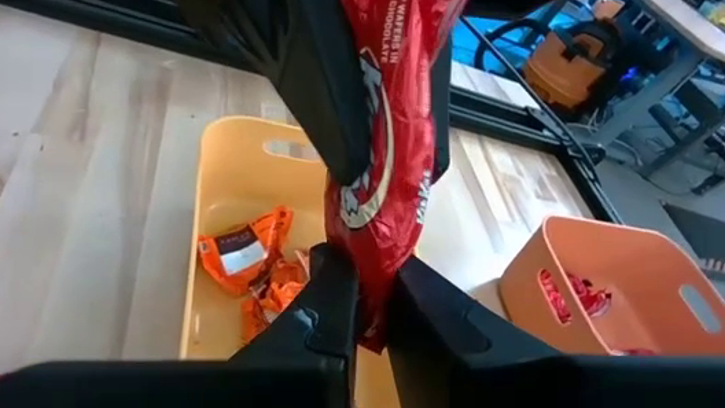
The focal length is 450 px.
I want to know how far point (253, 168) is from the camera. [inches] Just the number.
13.0
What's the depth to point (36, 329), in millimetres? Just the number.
236
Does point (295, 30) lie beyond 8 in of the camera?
no
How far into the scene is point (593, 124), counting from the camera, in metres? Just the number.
3.031
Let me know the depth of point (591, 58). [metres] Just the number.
2.747
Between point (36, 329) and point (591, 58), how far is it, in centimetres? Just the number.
310.1
